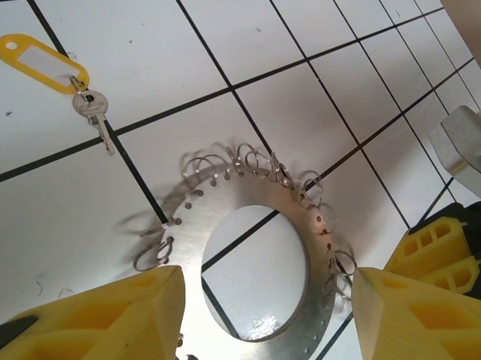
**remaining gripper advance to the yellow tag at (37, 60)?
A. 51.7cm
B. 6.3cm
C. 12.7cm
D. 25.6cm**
C

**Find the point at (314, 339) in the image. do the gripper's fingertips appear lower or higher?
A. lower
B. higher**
B

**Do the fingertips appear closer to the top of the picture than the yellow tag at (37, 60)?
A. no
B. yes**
A

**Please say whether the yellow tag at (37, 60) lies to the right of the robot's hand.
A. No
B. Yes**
A

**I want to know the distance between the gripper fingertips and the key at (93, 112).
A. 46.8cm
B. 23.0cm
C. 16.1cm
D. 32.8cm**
C

